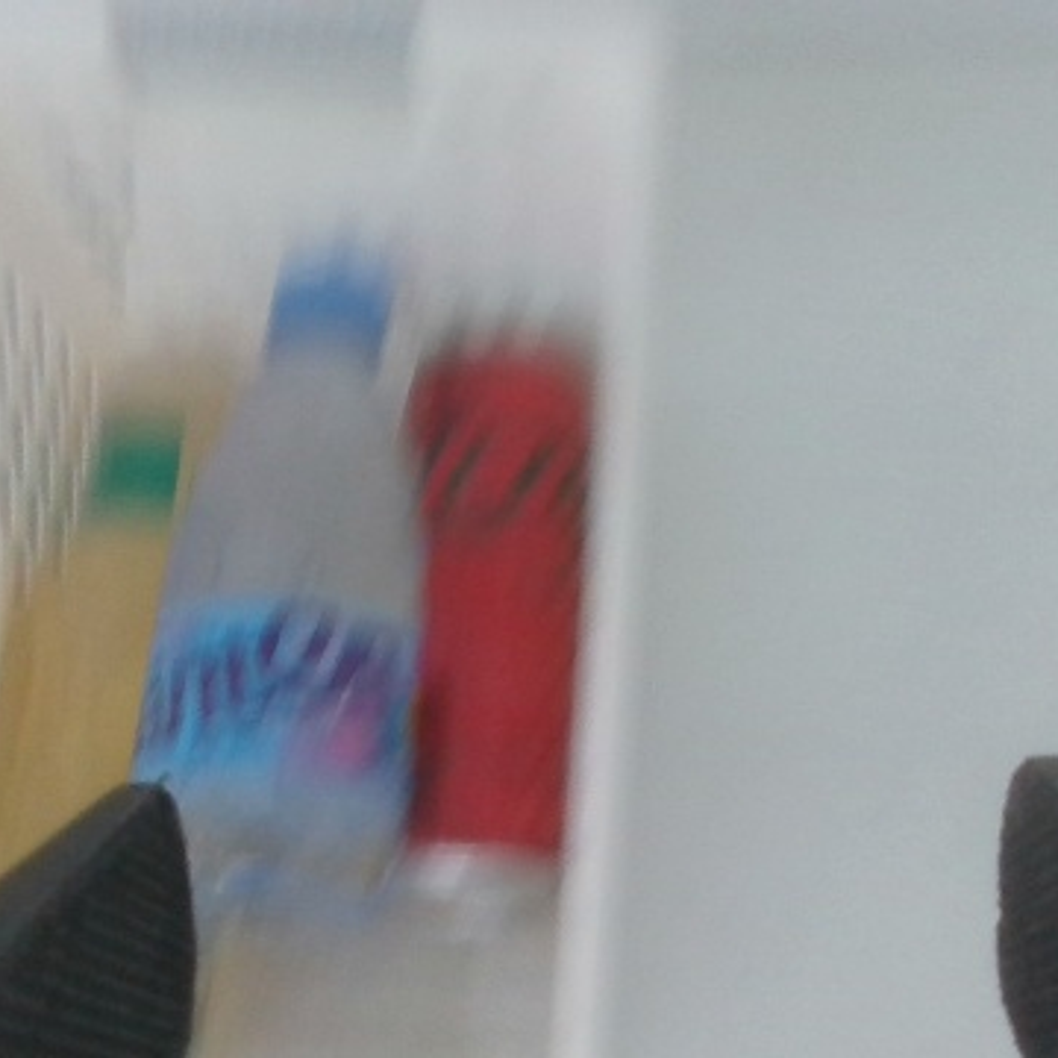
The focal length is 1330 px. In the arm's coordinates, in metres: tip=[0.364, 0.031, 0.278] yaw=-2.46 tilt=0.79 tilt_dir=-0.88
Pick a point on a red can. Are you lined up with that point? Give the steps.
Red can: at (489, 601)
Where the gripper would land if lowered vertically: (610, 1027)
Error right in the image: about -0.024 m
Error up in the image: about 0.096 m
Image right, in the arm's axes = (cos(yaw), sin(yaw)) = (cos(-2.46), sin(-2.46)) = (-0.777, -0.630)
Image up, in the arm's axes = (-sin(yaw), cos(yaw)) = (0.630, -0.777)
Move = error right * image right + error up * image up = -0.024 * (-0.777, -0.630) + 0.096 * (0.630, -0.777) = (0.079, -0.059) m
Target = tip + move = (0.364, 0.031) + (0.079, -0.059) = (0.443, -0.028) m
Length of the move = sqrt(0.079^2 + (-0.059)^2) = 0.099 m
Lined up (within 0.02 m)? 0.099 >= 0.02, so no
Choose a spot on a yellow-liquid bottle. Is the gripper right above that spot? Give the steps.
Yellow-liquid bottle: at (80, 662)
Where the gripper would land if lowered vertically: (610, 1027)
Error right in the image: about -0.139 m
Error up in the image: about 0.099 m
Image right, in the arm's axes = (cos(yaw), sin(yaw)) = (cos(-2.46), sin(-2.46)) = (-0.777, -0.630)
Image up, in the arm's axes = (-sin(yaw), cos(yaw)) = (0.630, -0.777)
Move = error right * image right + error up * image up = -0.139 * (-0.777, -0.630) + 0.099 * (0.630, -0.777) = (0.170, 0.011) m
Target = tip + move = (0.364, 0.031) + (0.170, 0.011) = (0.534, 0.042) m
Length of the move = sqrt(0.170^2 + 0.011^2) = 0.170 m
Lined up (within 0.02 m)? 0.170 >= 0.02, so no
